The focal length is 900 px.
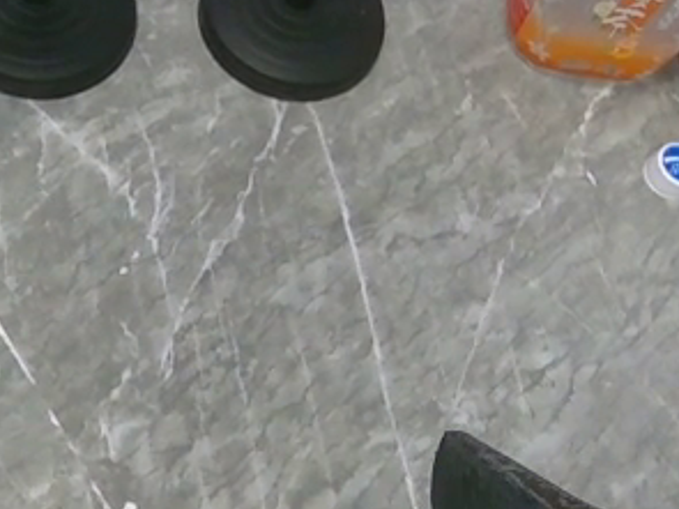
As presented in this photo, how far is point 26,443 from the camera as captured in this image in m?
0.41

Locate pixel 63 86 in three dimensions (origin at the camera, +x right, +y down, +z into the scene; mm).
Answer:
(-149, -91, 480)

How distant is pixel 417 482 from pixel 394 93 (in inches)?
8.93

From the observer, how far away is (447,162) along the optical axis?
0.54m

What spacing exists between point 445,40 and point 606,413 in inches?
9.41

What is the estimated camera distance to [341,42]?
532 millimetres

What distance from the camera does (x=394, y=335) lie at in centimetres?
48.2

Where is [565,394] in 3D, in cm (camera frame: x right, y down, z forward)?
(11.8, 7.6, 49.6)

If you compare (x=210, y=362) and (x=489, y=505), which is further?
(x=210, y=362)

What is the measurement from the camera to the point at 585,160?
0.56 m

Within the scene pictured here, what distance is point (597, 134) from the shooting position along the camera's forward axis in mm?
573

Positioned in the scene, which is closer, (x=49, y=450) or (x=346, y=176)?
(x=49, y=450)

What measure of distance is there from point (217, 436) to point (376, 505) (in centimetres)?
8.5

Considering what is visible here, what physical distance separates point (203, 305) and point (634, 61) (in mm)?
293

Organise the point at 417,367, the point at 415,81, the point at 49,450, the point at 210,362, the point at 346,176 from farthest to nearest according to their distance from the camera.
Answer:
the point at 415,81
the point at 346,176
the point at 417,367
the point at 210,362
the point at 49,450

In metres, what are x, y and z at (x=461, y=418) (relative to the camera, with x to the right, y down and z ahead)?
(0.062, 0.085, 0.473)

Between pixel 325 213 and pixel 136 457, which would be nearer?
pixel 136 457

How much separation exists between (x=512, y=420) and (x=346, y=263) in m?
0.12

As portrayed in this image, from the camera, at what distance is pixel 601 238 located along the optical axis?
1.782 ft

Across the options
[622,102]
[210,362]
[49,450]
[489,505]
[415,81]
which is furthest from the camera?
[622,102]

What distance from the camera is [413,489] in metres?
0.45

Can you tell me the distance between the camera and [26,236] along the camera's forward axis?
0.45m

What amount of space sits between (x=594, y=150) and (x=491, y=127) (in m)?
0.07
